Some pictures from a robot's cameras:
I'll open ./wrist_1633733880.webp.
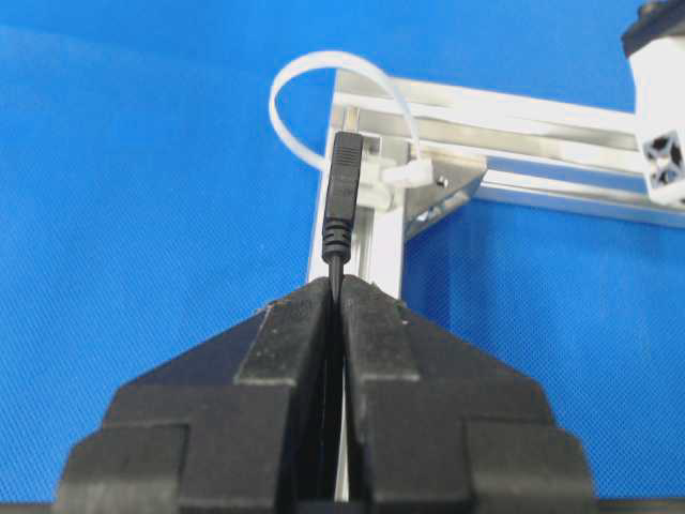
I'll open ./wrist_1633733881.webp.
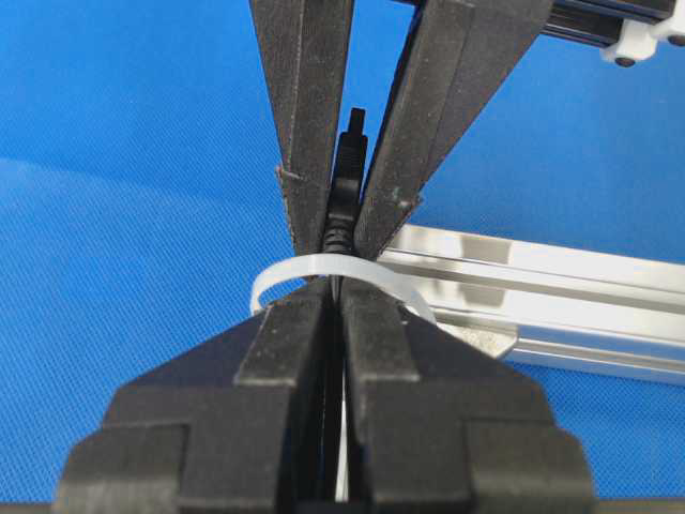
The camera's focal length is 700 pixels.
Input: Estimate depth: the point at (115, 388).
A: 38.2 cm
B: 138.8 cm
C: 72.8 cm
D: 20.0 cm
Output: D
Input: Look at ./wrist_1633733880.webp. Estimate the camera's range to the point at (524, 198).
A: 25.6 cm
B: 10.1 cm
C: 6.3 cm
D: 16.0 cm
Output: A
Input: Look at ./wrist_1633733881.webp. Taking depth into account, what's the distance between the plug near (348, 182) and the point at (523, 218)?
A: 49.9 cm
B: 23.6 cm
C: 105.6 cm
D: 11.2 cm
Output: D
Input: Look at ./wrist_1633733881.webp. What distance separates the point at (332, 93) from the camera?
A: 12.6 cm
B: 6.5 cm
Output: A
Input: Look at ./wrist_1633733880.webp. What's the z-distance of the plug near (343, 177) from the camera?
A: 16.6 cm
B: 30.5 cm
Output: A
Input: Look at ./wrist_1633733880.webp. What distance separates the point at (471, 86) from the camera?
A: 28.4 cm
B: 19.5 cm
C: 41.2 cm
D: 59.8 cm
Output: A
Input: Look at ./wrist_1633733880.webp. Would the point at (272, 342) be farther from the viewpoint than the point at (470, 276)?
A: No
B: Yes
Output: A
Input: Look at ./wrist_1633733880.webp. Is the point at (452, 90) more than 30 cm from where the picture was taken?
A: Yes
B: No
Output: B
